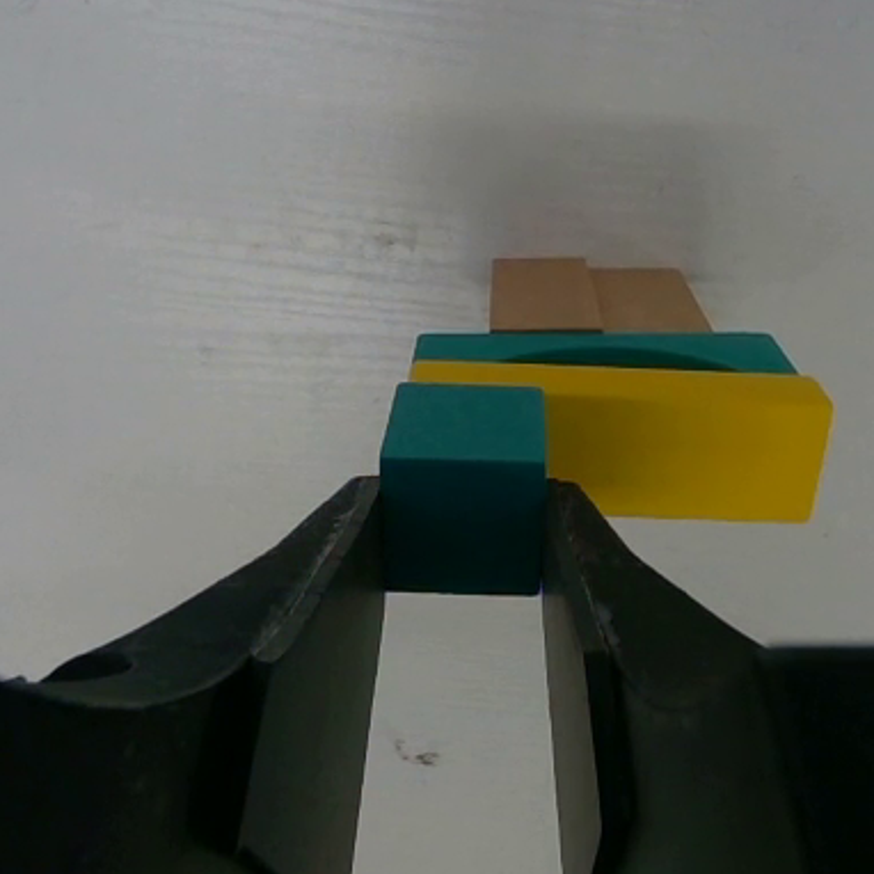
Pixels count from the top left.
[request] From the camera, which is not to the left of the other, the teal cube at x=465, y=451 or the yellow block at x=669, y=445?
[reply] the yellow block
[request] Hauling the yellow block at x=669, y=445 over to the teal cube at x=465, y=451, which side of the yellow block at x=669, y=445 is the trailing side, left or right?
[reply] right
